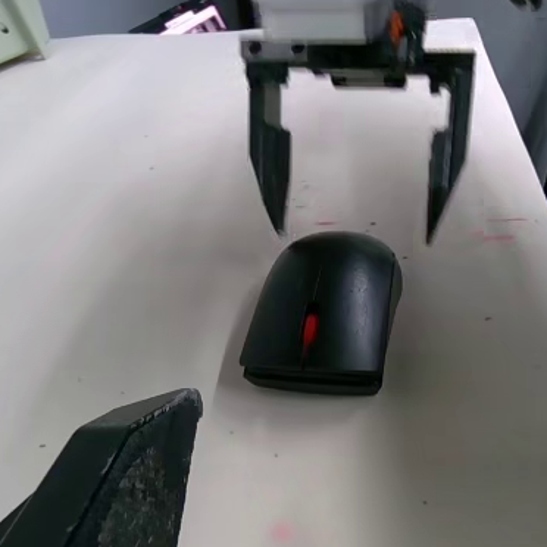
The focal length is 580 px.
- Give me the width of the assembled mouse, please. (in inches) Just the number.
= 2.4
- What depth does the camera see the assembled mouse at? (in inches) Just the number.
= 9.4
